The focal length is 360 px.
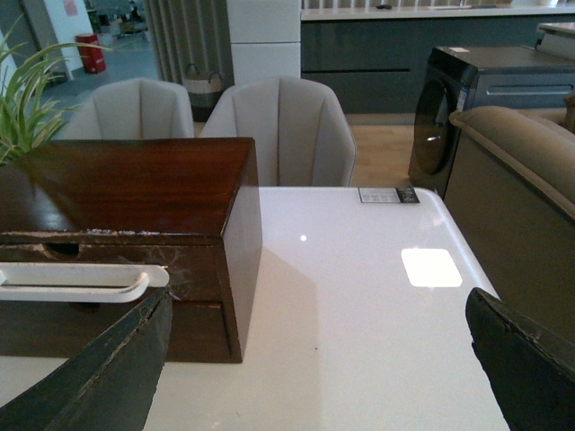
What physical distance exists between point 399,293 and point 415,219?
0.235 metres

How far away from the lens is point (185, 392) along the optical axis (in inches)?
17.15

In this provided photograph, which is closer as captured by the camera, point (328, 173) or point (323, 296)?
point (323, 296)

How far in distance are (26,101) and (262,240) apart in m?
0.545

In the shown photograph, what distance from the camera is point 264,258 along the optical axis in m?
0.660

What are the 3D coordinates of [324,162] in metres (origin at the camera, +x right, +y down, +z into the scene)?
(0.120, -0.180, 1.145)

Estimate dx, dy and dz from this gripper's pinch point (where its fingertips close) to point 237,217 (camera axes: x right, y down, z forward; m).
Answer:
(-0.066, -0.024, 0.323)

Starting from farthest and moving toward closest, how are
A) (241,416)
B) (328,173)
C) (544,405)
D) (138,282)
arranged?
(328,173) > (241,416) > (138,282) > (544,405)

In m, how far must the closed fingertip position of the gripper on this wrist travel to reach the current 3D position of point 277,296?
0.490

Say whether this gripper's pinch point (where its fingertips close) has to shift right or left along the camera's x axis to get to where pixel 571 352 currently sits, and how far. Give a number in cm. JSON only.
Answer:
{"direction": "right", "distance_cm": 5.1}

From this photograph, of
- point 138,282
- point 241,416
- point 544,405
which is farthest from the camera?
point 241,416

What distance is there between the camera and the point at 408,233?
72.4cm

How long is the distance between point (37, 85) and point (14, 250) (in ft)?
1.707

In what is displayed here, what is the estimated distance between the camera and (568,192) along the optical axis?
99.1 centimetres

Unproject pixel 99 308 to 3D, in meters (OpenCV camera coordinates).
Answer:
(-0.216, 0.103, 0.408)

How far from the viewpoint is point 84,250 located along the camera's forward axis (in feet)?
1.200

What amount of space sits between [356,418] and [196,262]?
0.260 meters

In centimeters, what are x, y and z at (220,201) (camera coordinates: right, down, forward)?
(-7.4, -2.0, 39.9)

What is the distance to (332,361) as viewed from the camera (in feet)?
1.565

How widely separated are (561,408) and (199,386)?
1.449 ft

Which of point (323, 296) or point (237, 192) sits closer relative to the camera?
point (237, 192)

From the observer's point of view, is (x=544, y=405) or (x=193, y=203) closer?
(x=544, y=405)

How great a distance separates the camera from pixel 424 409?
1.378ft

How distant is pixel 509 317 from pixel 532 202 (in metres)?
1.306

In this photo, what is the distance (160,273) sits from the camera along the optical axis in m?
0.373

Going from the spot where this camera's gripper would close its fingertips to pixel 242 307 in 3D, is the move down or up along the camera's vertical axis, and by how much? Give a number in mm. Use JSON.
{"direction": "down", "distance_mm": 90}

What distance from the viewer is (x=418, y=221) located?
0.757m
